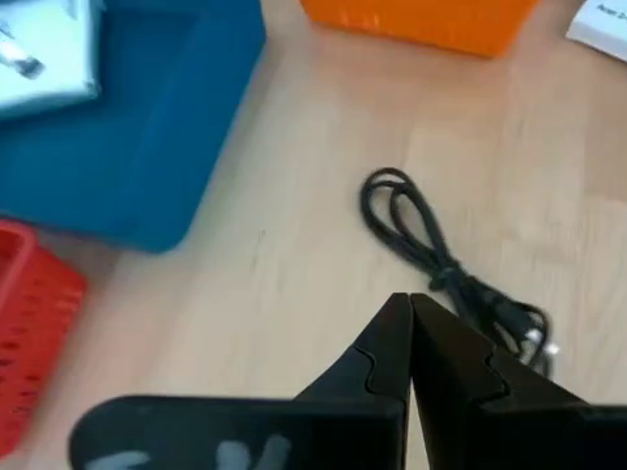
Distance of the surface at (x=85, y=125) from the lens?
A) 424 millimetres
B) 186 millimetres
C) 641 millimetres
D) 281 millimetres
D)
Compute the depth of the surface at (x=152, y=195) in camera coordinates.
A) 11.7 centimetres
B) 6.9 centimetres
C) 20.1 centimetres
C)
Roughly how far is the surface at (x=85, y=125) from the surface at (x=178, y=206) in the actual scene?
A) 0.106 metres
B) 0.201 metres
A)
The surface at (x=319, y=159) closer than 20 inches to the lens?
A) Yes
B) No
A)
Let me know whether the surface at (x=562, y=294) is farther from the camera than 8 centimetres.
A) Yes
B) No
A)
